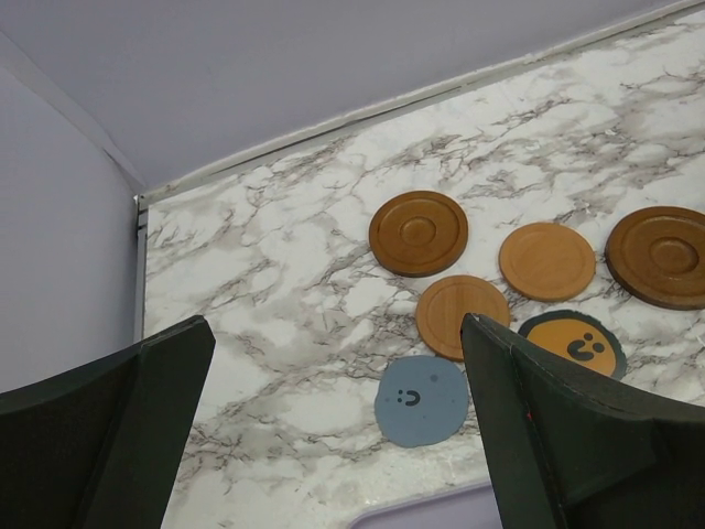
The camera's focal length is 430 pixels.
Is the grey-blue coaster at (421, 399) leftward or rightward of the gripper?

Right.

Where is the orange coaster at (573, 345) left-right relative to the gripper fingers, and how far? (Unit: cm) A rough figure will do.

20 centimetres to the right.

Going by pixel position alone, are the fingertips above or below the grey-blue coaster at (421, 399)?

Above.

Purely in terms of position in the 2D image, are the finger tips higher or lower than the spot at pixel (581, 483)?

Higher.

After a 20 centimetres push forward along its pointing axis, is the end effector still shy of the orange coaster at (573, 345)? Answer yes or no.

No.

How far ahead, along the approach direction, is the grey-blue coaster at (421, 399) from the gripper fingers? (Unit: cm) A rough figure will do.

8 centimetres.

